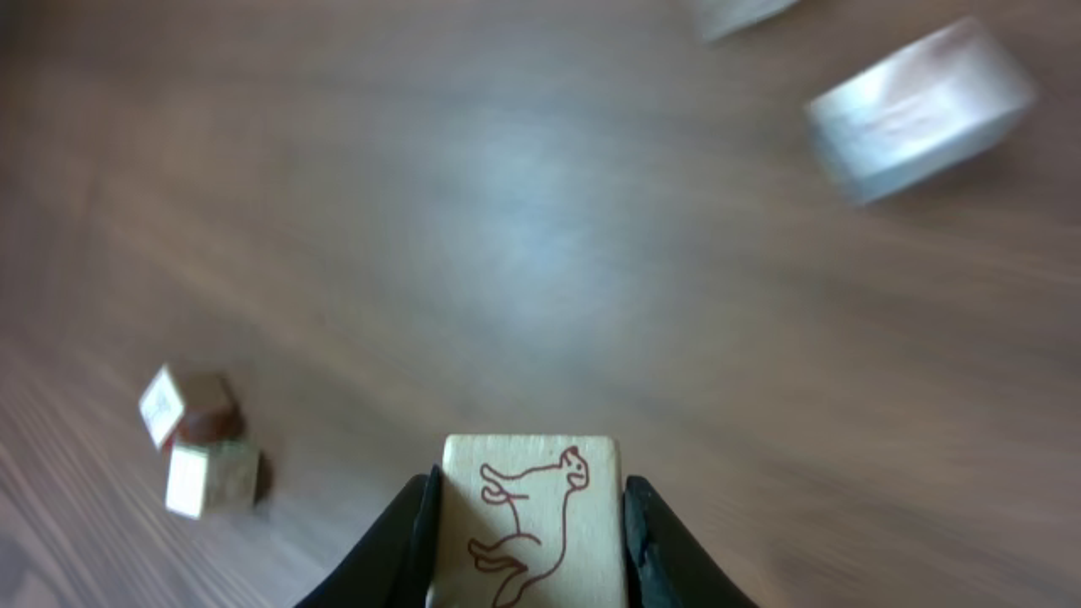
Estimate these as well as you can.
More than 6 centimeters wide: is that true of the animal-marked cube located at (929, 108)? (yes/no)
No
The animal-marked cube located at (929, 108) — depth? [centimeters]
14.7
